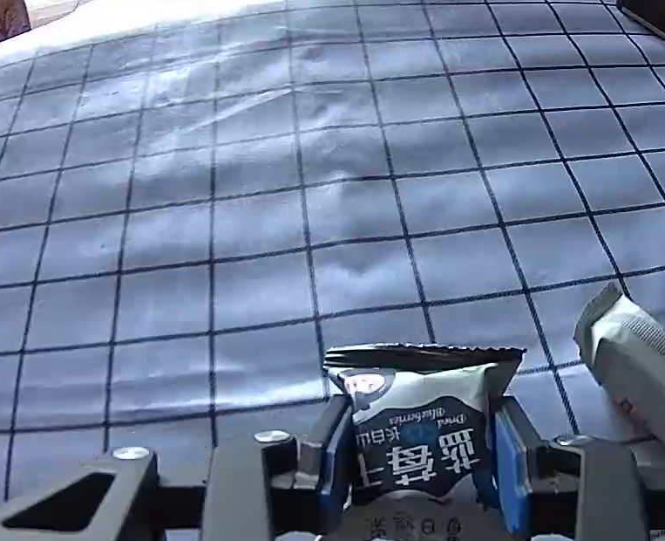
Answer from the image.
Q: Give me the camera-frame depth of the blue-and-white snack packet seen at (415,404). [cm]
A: 12.9
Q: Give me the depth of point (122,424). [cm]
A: 21.9
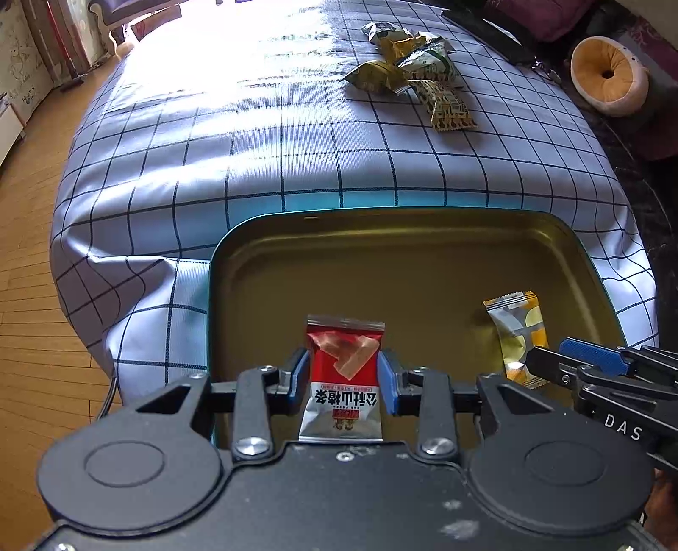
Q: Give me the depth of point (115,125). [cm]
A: 22.7
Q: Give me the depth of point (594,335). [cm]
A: 20.8
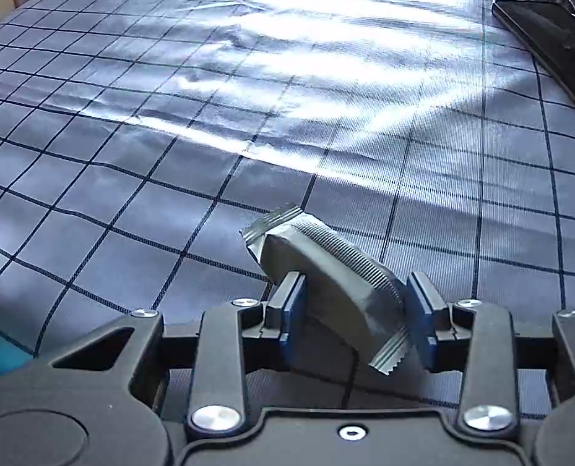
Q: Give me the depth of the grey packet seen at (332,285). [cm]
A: 12.8
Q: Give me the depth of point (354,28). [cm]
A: 30.7
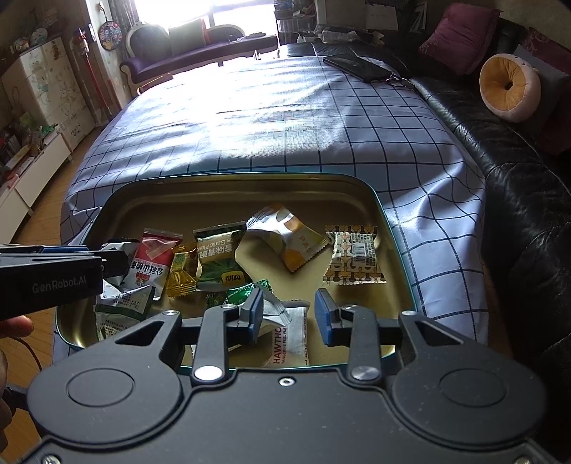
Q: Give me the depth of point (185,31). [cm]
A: 201.6
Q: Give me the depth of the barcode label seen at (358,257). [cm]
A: 20.9
